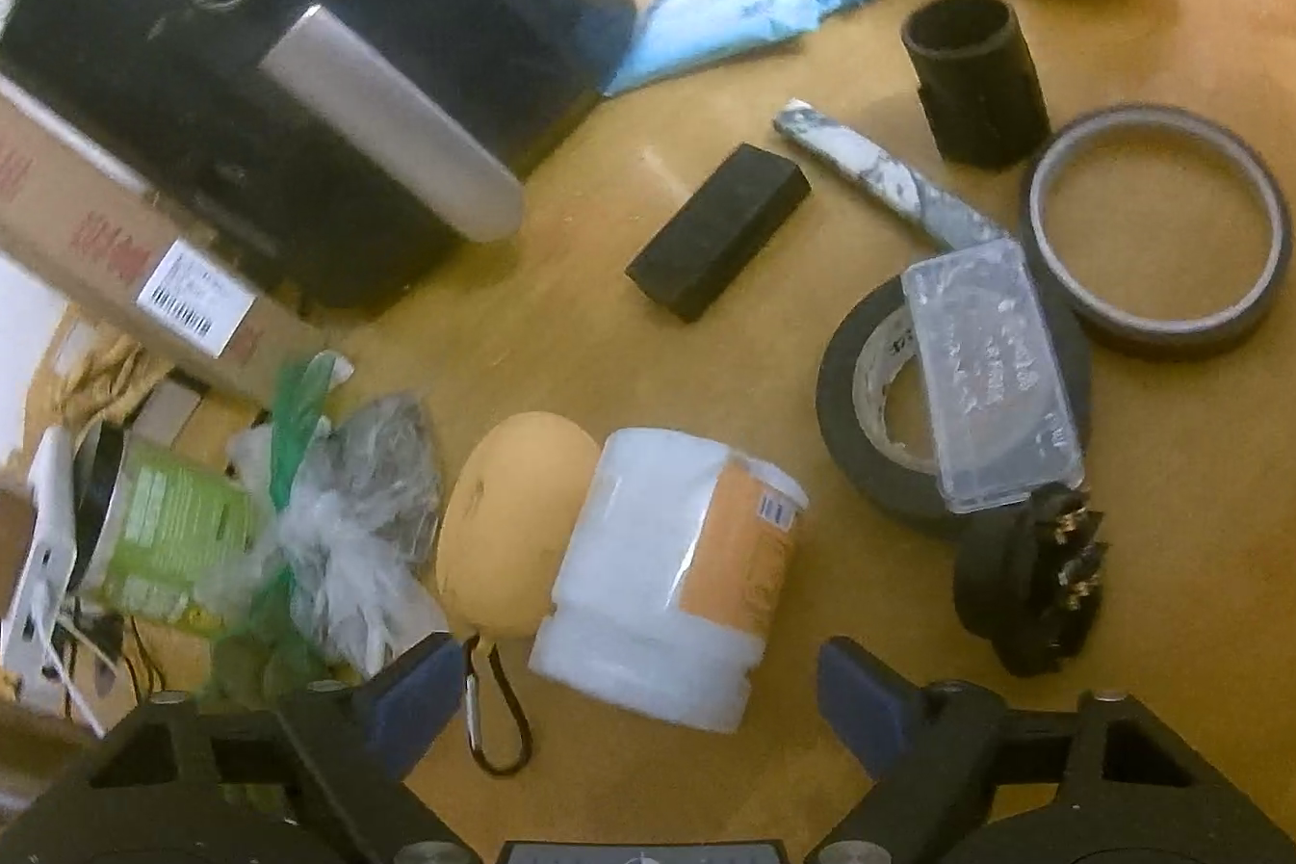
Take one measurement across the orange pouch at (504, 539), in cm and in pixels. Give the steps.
Actual span ≈ 6.9 cm
Edges: (475, 628), (546, 413)
Span in the image = √((546 − 475)² + (628 − 413)²) = 226 px
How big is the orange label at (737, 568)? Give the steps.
Actual span ≈ 3.3 cm
Edges: (719, 623), (766, 483)
Span in the image = √((766 − 719)² + (623 − 483)²) = 148 px
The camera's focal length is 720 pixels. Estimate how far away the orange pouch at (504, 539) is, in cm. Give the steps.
Distance = focal length × actual span ÷ span in the image = 720 × 6.9 ÷ 226 = 22.0 cm
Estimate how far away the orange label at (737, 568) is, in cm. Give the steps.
Distance = focal length × actual span ÷ span in the image = 720 × 3.3 ÷ 148 = 16.1 cm
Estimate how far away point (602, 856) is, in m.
0.063
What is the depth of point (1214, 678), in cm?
11.9
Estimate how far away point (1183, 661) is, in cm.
12.5
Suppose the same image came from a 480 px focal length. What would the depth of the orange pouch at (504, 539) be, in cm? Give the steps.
Distance = focal length × actual span ÷ span in the image = 480 × 6.9 ÷ 226 = 14.7 cm
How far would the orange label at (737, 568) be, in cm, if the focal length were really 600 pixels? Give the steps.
Distance = focal length × actual span ÷ span in the image = 600 × 3.3 ÷ 148 = 13.4 cm
